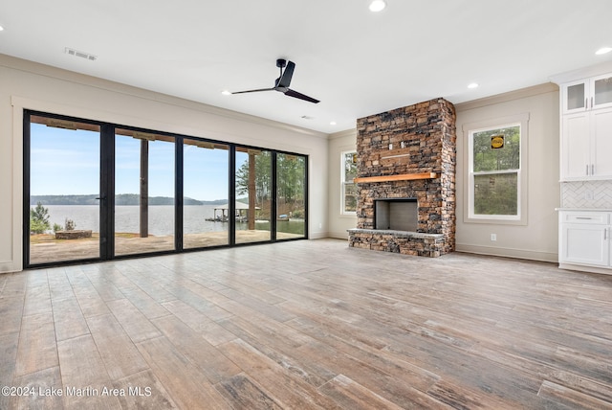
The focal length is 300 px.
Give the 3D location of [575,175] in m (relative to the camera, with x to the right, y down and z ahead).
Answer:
(3.84, -0.42, 4.27)

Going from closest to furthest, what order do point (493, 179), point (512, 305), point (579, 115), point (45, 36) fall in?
point (512, 305)
point (45, 36)
point (579, 115)
point (493, 179)

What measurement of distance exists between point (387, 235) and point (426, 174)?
135 cm

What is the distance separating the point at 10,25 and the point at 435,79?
213 inches

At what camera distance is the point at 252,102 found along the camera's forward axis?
570 cm

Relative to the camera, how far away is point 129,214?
512cm

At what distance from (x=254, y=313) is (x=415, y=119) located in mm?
4848

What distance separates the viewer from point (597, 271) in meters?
4.07

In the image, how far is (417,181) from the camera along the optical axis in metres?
5.71

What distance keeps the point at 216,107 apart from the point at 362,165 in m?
3.31

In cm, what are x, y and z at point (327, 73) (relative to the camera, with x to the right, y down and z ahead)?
(32, -194, 441)

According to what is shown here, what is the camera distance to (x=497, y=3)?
2.85 meters

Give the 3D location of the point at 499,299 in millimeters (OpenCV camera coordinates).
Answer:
(1888, 918, 2914)

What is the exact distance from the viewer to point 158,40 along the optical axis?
3.53m

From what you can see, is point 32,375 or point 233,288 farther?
point 233,288

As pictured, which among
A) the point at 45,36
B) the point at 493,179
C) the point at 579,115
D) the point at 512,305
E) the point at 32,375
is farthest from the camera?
the point at 493,179

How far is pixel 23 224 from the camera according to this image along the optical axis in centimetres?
412

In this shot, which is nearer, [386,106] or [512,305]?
[512,305]

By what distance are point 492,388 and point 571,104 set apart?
4.73 metres

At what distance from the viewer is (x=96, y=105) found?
465cm

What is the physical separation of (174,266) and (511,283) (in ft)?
14.5

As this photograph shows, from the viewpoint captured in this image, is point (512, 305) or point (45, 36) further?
point (45, 36)

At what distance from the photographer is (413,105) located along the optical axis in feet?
19.0
